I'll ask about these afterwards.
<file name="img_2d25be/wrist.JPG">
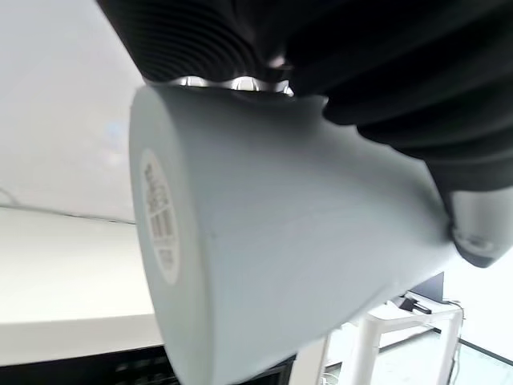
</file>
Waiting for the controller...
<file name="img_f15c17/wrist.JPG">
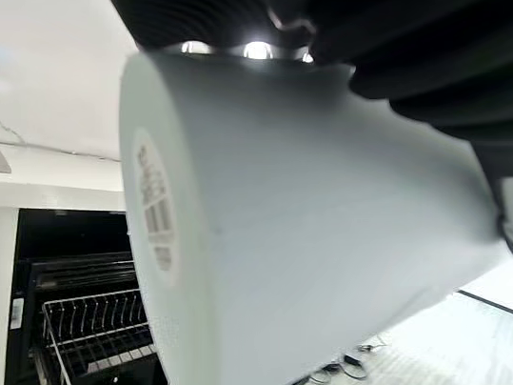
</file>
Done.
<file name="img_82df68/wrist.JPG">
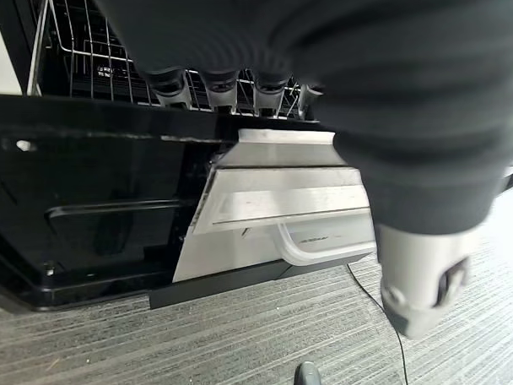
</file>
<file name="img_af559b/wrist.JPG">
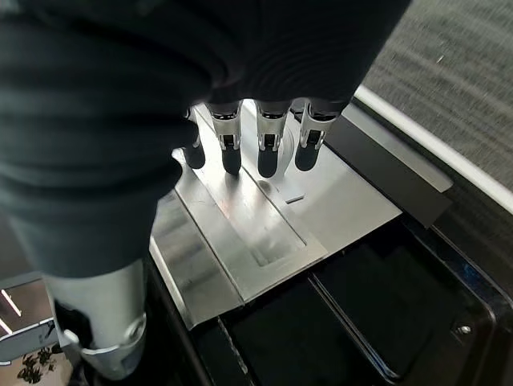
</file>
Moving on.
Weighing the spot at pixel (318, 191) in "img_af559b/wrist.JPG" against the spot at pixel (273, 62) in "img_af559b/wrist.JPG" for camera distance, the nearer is the spot at pixel (273, 62) in "img_af559b/wrist.JPG".
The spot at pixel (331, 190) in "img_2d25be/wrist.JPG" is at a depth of 3.0 inches.
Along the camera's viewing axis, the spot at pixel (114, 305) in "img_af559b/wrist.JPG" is 2.7 inches out.
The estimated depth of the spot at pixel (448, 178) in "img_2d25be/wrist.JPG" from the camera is 2.9 inches.
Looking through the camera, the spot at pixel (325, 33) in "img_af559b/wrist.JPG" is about 2.5 inches away.
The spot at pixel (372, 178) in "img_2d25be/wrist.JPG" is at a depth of 3.2 inches.
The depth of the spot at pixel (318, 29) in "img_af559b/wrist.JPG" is 2.5 inches.
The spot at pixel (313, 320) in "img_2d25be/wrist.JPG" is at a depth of 3.1 inches.
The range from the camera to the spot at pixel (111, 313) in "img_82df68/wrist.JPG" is 22.9 inches.
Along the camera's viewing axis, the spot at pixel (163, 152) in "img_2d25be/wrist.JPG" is 2.9 inches out.
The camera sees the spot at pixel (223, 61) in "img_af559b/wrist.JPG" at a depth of 2.4 inches.
